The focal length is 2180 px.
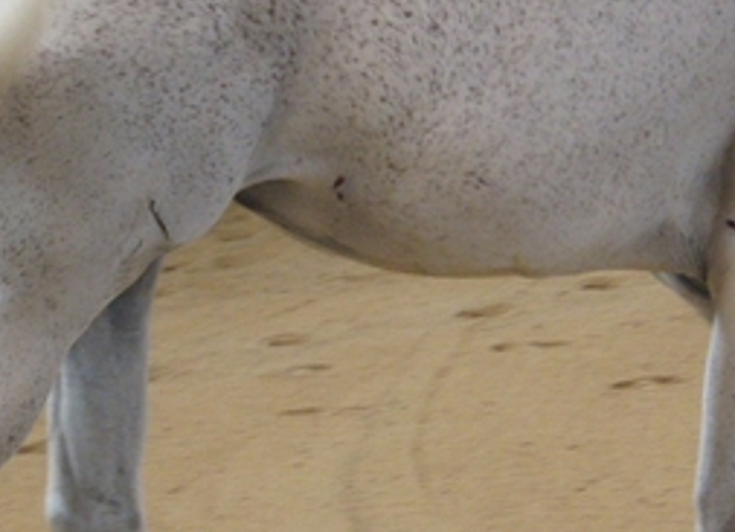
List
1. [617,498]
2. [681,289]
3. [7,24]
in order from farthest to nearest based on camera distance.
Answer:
1. [617,498]
2. [681,289]
3. [7,24]

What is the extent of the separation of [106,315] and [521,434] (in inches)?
100

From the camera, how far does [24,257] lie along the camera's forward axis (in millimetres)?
3208

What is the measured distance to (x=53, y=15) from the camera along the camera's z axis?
323 centimetres

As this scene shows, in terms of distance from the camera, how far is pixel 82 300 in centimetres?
325

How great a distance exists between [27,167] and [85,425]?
659mm

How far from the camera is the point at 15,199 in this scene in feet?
10.5

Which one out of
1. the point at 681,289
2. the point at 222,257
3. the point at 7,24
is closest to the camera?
the point at 7,24

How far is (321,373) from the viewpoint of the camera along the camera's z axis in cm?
673

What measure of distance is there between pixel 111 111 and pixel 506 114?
64cm

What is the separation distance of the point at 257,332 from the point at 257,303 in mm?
486

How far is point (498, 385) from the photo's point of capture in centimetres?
651

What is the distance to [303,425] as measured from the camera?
6164mm

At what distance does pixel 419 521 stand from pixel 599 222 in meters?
1.85

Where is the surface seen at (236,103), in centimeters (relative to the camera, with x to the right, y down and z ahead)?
(-20, -25, 329)

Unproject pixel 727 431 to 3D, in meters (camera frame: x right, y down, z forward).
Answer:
(0.64, 0.29, 3.85)

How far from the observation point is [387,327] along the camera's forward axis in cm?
729

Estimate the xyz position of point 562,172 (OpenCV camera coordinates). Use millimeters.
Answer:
(317, -151, 3539)

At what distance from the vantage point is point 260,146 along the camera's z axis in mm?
3390

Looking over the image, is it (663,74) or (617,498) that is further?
(617,498)

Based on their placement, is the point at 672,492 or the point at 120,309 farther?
the point at 672,492

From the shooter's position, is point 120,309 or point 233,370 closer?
point 120,309

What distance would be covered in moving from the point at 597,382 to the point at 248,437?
1.11m
